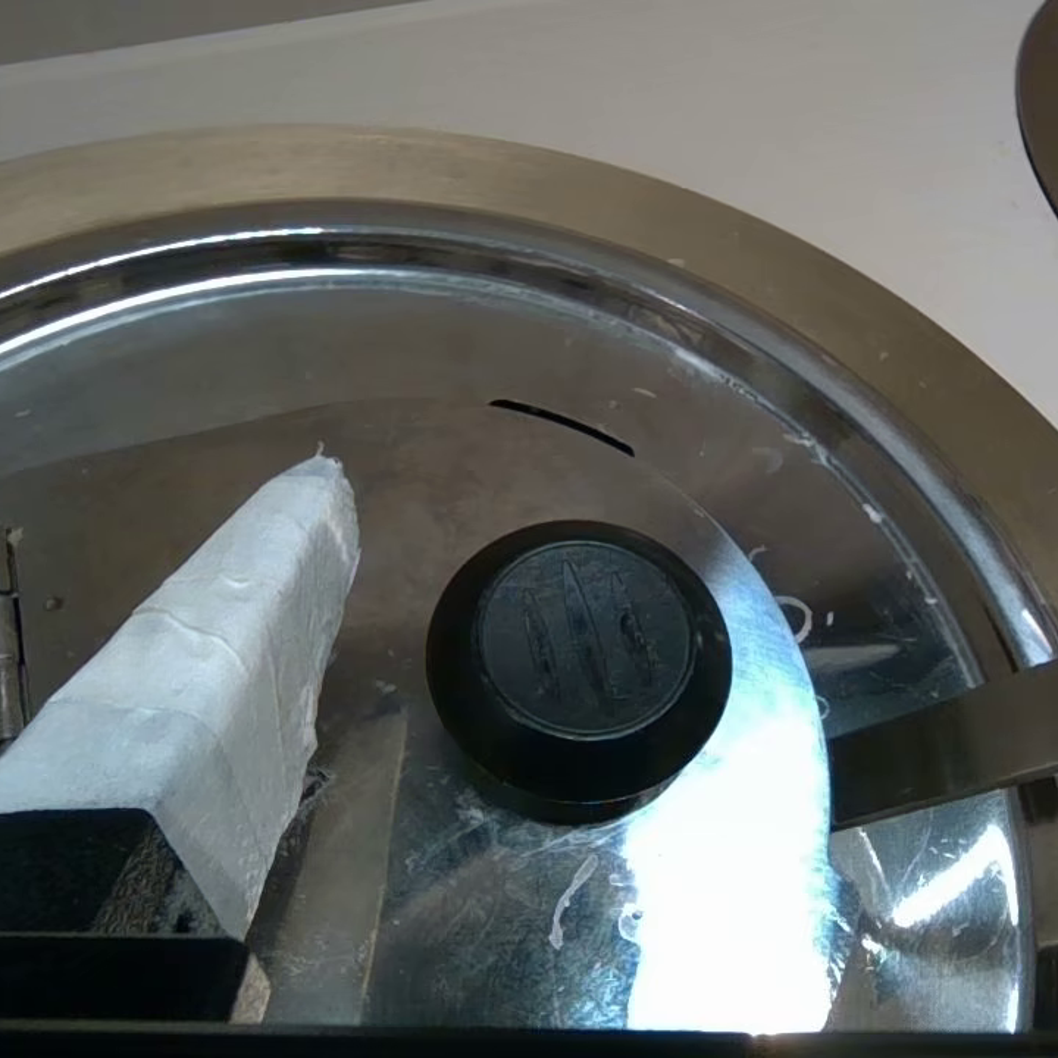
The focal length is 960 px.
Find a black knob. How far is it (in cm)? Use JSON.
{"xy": [582, 657], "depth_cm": 13.7}
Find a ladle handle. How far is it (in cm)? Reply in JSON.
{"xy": [989, 733], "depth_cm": 14.0}
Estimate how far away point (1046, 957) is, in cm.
14.6
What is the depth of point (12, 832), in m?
0.073
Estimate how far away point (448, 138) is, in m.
0.221
